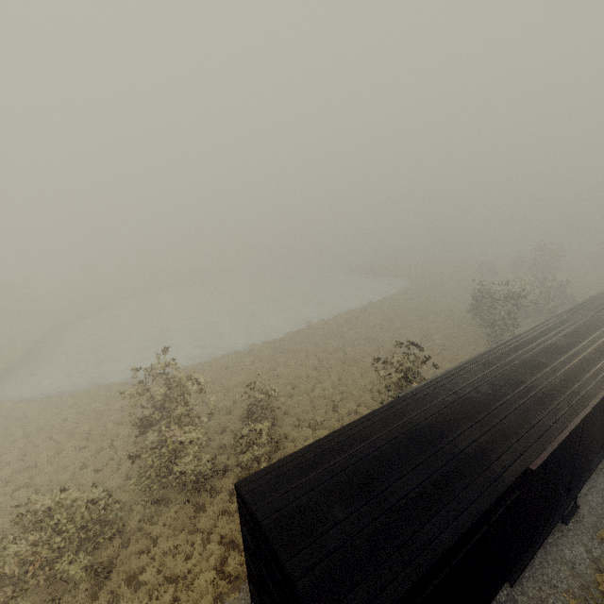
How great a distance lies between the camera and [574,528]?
1011 centimetres

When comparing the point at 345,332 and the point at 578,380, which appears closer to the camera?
the point at 578,380

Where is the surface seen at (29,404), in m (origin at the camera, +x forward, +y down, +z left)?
(19.88, 6.74, 17.92)

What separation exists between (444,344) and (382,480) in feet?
70.6

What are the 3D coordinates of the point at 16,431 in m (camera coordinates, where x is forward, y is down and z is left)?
(16.52, 7.10, 15.61)

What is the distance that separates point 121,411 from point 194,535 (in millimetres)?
11155

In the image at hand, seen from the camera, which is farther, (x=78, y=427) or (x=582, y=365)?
(x=78, y=427)

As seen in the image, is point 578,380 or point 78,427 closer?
point 578,380

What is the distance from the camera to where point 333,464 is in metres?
6.77

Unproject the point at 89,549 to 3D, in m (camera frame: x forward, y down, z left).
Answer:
(9.59, 7.87, 6.76)

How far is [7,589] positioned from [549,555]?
15886mm

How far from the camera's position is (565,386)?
30.5 feet

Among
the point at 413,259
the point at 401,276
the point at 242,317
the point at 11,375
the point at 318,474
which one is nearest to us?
the point at 318,474

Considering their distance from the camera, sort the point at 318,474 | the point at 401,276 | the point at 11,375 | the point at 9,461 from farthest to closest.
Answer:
the point at 401,276 → the point at 11,375 → the point at 9,461 → the point at 318,474

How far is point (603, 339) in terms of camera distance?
12.2m

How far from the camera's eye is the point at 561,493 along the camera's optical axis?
902cm

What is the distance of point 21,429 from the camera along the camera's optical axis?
1708 centimetres

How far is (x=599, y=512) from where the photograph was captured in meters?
10.6
